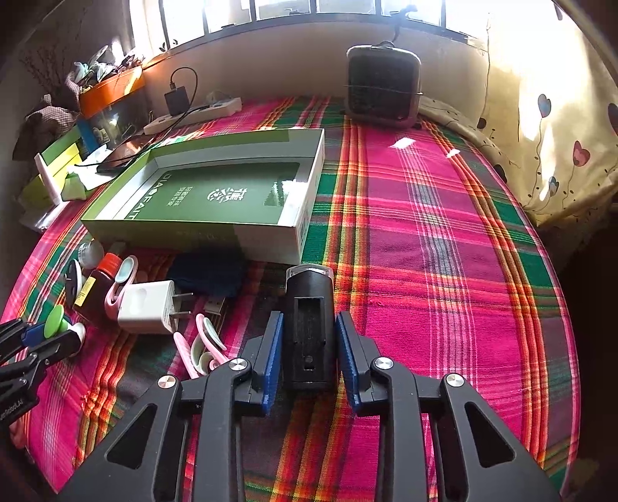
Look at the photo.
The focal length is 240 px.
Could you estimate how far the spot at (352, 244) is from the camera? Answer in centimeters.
16.6 centimeters.

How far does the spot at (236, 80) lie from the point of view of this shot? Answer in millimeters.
449 millimeters.

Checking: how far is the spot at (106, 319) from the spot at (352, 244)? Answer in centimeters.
20.4 centimeters.

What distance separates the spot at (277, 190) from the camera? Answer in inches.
8.3 inches.

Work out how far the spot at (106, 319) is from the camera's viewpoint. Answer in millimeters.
135 millimeters.

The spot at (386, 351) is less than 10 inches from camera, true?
Yep.

